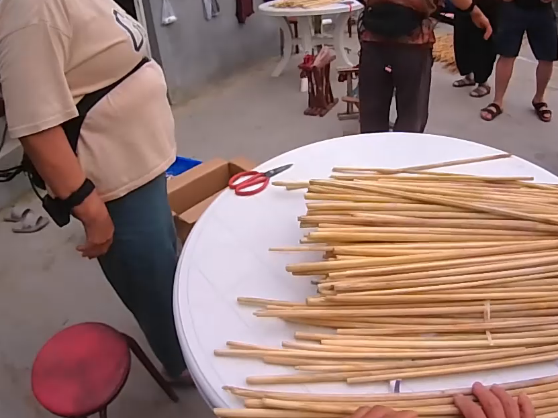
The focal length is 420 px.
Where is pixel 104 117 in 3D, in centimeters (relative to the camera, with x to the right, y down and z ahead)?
(-35.2, -18.4, 76.7)

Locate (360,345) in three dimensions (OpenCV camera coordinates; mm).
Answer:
(112, 189, 545)

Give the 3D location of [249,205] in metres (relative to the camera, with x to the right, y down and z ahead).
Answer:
(-0.062, -0.007, 0.869)

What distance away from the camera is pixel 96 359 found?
0.846m

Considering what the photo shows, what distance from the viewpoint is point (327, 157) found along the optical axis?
987mm

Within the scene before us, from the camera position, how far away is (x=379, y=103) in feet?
6.487

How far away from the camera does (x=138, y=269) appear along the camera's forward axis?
97.4 cm

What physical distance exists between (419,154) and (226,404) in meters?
0.739

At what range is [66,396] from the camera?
78.6 cm

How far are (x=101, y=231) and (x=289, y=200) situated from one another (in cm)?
40.1

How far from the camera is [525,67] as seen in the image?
2.678 m

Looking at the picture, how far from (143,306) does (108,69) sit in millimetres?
615

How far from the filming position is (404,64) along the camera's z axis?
67.75 inches

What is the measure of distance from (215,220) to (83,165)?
0.298 meters

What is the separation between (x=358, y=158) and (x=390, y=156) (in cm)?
7.8

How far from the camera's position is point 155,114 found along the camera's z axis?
32.98 inches

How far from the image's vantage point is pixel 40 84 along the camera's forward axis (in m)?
0.608
